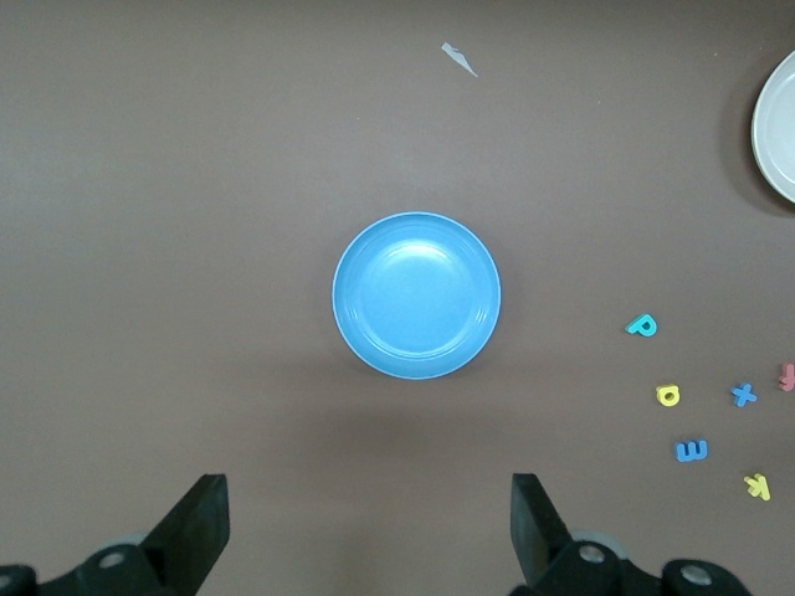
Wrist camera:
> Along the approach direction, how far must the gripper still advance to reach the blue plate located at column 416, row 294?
423 mm
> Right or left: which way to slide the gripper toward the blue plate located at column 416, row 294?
Right
